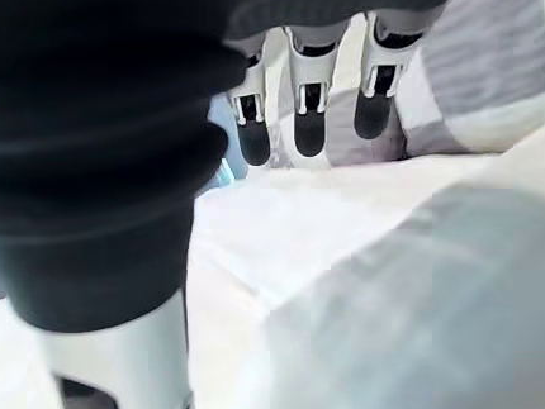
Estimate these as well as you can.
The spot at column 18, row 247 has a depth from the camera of 6.4 centimeters.
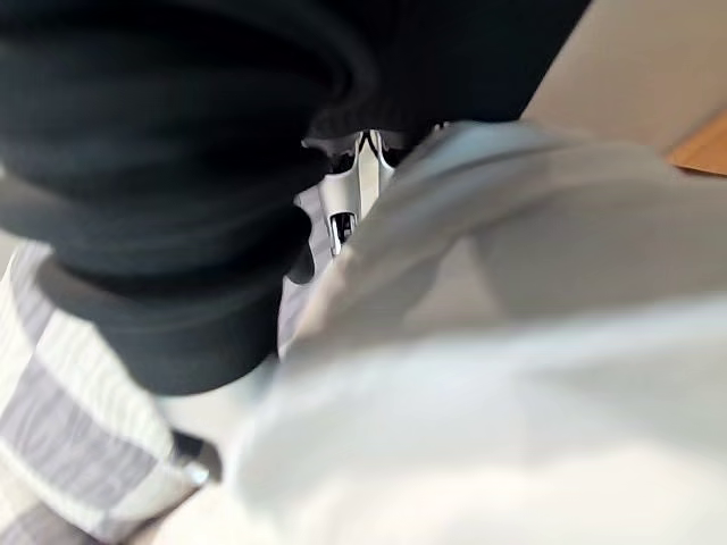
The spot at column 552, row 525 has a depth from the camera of 7.0 centimeters.
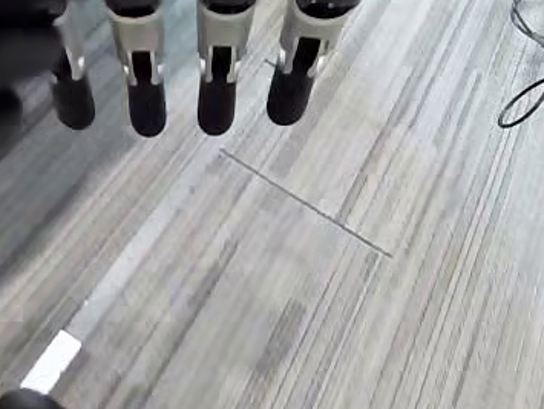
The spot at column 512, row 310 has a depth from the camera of 71.6 centimeters.
